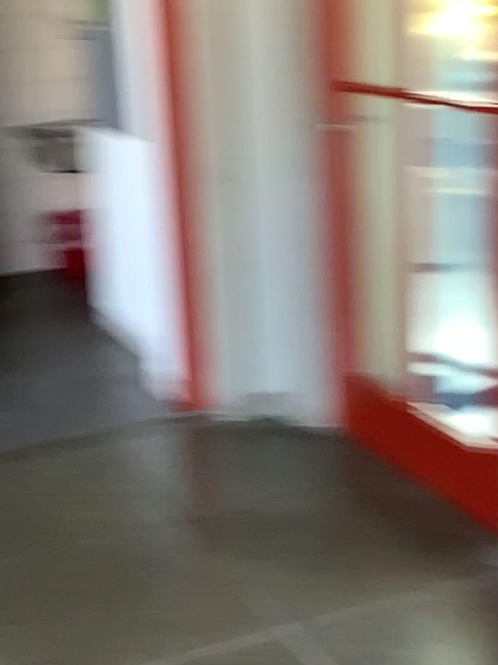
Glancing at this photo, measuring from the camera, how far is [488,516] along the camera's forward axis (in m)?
3.25

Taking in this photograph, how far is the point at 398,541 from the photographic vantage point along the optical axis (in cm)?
349

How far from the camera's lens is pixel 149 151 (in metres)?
4.31

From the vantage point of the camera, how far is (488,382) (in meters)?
3.15

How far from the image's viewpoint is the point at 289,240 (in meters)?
4.13

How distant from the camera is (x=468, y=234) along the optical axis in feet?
10.5

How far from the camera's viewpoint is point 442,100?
3178mm

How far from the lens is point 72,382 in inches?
191

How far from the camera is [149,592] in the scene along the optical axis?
3.32m

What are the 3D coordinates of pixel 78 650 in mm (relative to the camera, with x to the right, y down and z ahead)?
(-388, 724, 3067)

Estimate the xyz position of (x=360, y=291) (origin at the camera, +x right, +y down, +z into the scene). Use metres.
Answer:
(0.31, -0.11, 3.82)
